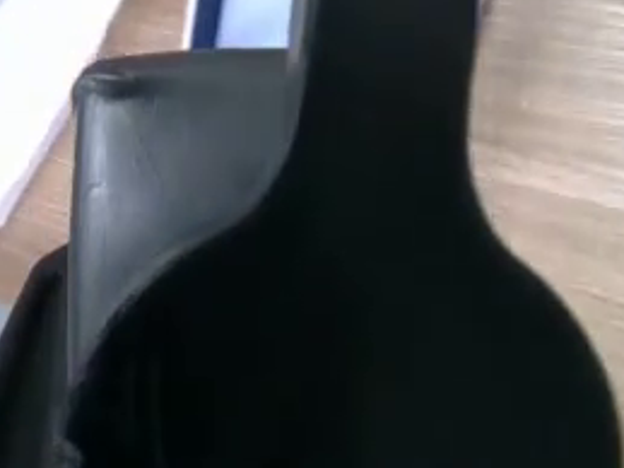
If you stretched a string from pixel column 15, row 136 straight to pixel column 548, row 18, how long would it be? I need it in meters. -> 0.221 m.
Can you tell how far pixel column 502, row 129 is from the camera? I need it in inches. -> 12.6 in.
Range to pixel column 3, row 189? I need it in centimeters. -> 37.2 cm.
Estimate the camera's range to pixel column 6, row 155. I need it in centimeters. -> 35.4 cm.
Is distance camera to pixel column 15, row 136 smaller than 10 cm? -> No.
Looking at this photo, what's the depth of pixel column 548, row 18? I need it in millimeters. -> 317 mm.
